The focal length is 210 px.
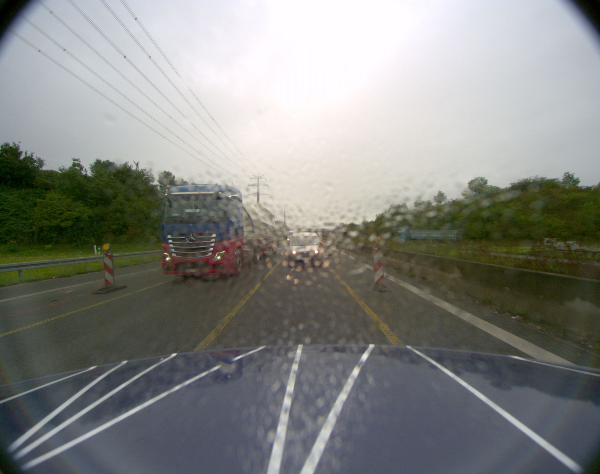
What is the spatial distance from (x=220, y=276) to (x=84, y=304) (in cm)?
356

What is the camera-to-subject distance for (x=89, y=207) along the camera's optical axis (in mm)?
28969

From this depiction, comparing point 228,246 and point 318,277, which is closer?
point 228,246

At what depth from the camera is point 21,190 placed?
31.0 metres

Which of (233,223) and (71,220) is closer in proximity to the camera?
(233,223)

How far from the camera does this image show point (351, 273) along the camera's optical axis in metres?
9.26

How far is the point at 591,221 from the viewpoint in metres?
40.8

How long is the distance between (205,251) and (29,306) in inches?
179

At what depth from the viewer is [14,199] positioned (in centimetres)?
2725

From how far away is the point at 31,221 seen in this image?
86.9 feet

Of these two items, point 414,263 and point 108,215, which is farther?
point 108,215

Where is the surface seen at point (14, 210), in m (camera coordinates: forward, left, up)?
(26.29, 35.79, 3.59)

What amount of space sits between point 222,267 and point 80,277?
8077 millimetres

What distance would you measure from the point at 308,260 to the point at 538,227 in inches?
2286

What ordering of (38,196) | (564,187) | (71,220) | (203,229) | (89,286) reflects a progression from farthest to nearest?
(564,187)
(38,196)
(71,220)
(89,286)
(203,229)

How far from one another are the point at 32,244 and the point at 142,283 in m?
30.5

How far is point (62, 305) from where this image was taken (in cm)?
573

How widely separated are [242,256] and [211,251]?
1951mm

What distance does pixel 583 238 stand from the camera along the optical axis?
39.7 metres

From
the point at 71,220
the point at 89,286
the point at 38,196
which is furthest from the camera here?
the point at 38,196

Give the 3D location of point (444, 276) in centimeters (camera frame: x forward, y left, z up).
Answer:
(610, -414, -108)

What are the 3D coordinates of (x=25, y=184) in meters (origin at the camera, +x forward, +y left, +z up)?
(31.39, 41.06, 8.14)

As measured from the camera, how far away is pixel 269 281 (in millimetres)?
8062
